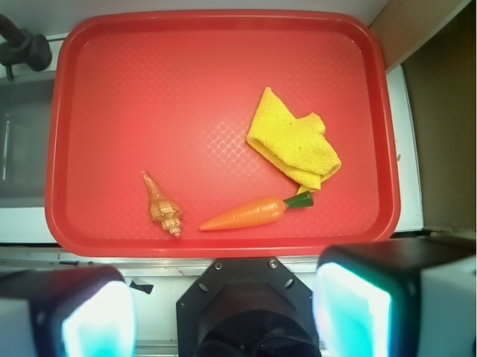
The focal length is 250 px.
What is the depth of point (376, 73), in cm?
29.8
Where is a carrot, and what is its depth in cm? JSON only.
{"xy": [246, 216], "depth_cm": 27.0}
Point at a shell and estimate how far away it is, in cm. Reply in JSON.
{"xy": [163, 204], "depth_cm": 26.4}
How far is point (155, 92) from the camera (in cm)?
29.7
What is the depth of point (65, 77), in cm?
28.8
